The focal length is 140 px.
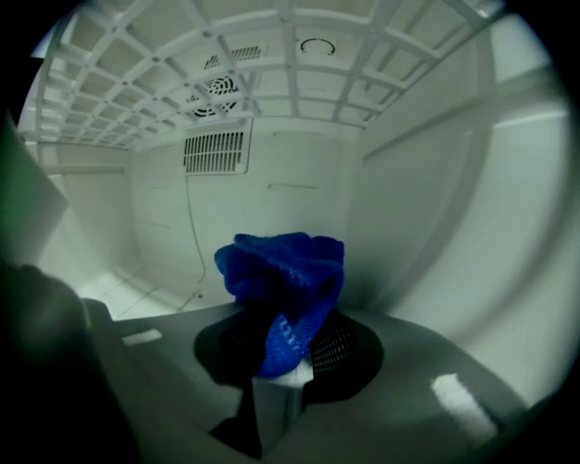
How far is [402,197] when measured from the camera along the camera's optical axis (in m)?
0.067

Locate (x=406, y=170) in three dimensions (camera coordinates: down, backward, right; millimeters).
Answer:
(-34, -63, 67)

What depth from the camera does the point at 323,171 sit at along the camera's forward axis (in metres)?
0.138

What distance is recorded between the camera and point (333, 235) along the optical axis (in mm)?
151

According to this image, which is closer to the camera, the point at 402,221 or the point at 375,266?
the point at 402,221

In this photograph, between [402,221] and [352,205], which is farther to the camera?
[352,205]

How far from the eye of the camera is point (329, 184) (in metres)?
0.140

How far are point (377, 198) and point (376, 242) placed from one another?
1.36 inches

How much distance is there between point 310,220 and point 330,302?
98 millimetres

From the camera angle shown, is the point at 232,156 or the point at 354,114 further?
the point at 232,156

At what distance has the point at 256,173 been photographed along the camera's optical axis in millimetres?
144

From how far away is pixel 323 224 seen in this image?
0.150 metres

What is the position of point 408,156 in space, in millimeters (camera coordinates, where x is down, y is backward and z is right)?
(-42, -60, 67)

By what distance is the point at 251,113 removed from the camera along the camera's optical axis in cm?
10.3

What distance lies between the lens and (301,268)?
61 mm

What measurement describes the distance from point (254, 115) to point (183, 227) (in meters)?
0.167

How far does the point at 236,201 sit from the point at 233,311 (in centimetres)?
12.1
